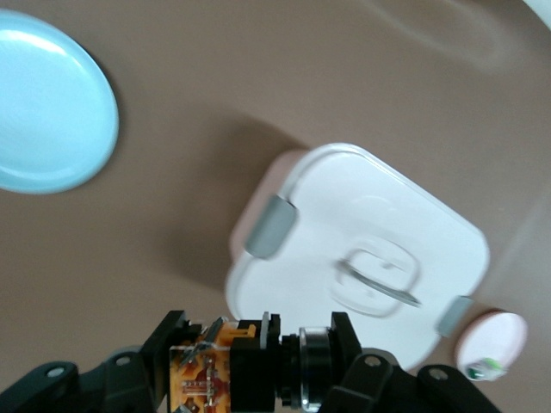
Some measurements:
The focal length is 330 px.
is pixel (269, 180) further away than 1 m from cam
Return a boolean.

false

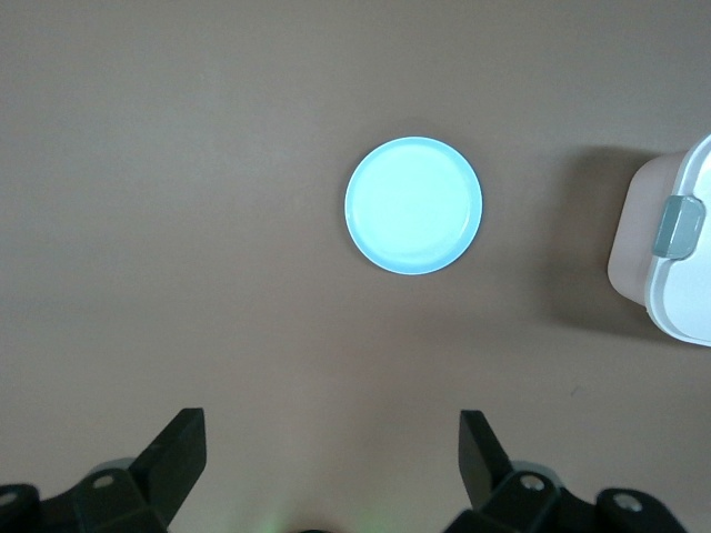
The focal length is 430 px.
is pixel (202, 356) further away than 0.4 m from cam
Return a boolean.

true

